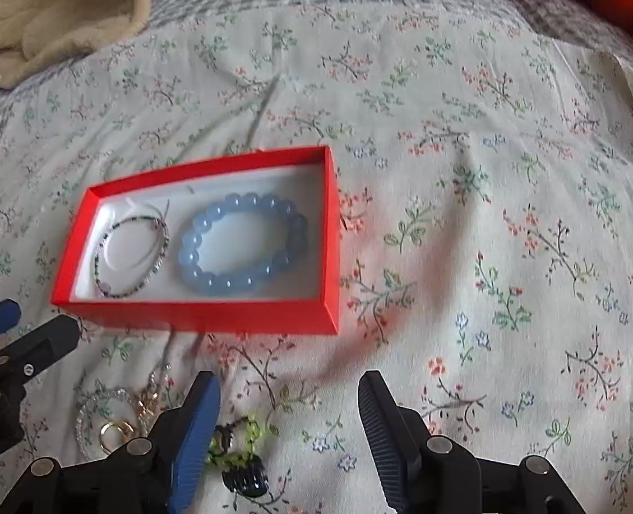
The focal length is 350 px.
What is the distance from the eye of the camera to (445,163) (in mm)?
242

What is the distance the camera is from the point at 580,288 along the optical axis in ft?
0.605

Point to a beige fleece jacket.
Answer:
[16, 8]

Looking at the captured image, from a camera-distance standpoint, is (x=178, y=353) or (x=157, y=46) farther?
(x=157, y=46)

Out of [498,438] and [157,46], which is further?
[157,46]

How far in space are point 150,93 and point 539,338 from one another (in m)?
0.482

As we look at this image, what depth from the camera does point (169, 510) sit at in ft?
0.175

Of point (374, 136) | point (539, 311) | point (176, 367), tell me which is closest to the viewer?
point (539, 311)

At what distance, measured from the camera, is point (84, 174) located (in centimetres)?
30.3

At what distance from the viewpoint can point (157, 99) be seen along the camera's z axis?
0.371 m

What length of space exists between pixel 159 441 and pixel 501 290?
0.200 metres

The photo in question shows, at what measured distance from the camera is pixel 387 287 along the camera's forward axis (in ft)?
0.675

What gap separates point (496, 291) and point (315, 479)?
153mm

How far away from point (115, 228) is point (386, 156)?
0.674 ft

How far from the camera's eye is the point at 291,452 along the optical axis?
0.538 feet

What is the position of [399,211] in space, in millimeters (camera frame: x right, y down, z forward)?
(56, -31, 228)

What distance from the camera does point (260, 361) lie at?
7.54 inches

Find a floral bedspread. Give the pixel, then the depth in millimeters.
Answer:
[497, 227], 211 millimeters

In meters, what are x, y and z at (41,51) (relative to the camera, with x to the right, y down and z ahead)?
(-0.557, -0.460, 0.453)
